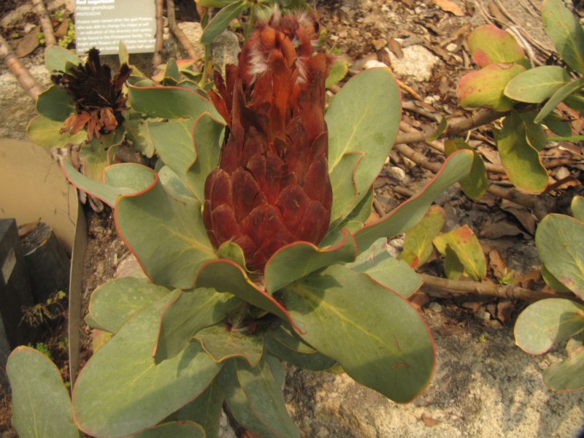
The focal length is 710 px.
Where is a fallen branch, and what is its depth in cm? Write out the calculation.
Location: (484, 290)
Edge pixels: (424, 284), (576, 298)
Apparent size = √((576 - 424)² + (298 - 284)²) = 153 px
Real size ≈ 11.3 cm
Distance = focal length · real size / apparent size = 710 · 11.3 / 153 = 52.4 cm
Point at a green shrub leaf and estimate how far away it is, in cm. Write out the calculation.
Location: (360, 134)
Edge pixels: (336, 219), (377, 68)
Apparent size = √((377 - 336)² + (219 - 68)²) = 156 px
Real size ≈ 8.8 cm
Distance = focal length · real size / apparent size = 710 · 8.8 / 156 = 40.1 cm
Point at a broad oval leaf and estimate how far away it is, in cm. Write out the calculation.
Location: (364, 330)
Edge pixels: (298, 280), (428, 379)
Apparent size = √((428 - 298)² + (379 - 280)²) = 163 px
Real size ≈ 8.1 cm
Distance = focal length · real size / apparent size = 710 · 8.1 / 163 = 35.3 cm
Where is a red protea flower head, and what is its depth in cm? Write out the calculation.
Location: (271, 143)
Edge pixels: (258, 270), (286, 16)
Apparent size = √((286 - 258)² + (270 - 16)²) = 256 px
Real size ≈ 12.6 cm
Distance = focal length · real size / apparent size = 710 · 12.6 / 256 = 34.9 cm
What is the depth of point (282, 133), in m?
0.347
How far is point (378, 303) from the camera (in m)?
0.352
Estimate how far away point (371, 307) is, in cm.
35.5
